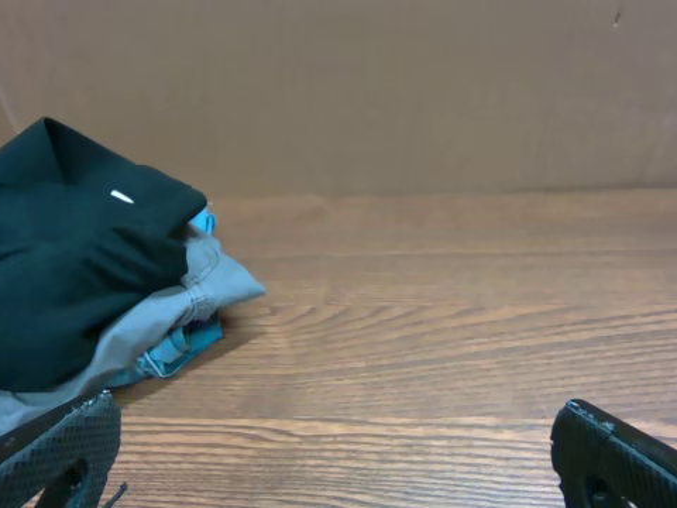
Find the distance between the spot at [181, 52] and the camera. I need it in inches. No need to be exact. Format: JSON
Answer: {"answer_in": 21}
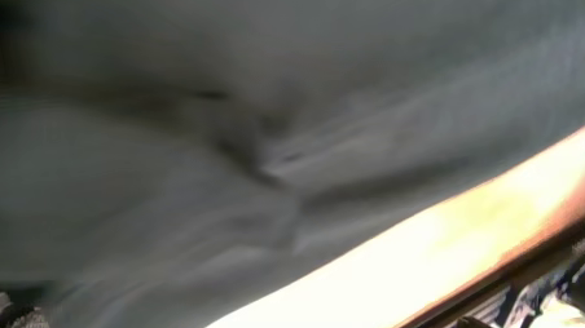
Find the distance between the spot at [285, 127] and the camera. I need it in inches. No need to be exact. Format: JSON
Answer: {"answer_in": 7}
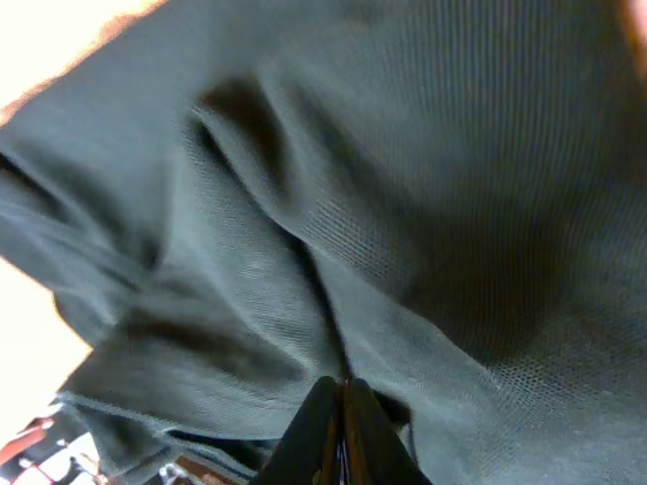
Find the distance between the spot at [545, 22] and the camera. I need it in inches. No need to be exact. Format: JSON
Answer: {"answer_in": 3}
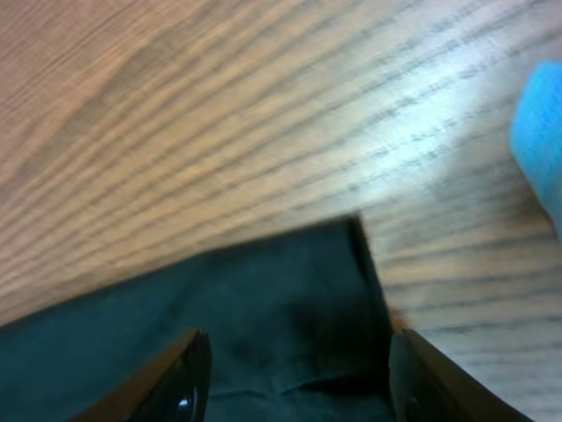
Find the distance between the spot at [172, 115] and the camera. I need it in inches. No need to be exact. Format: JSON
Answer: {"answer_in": 7}
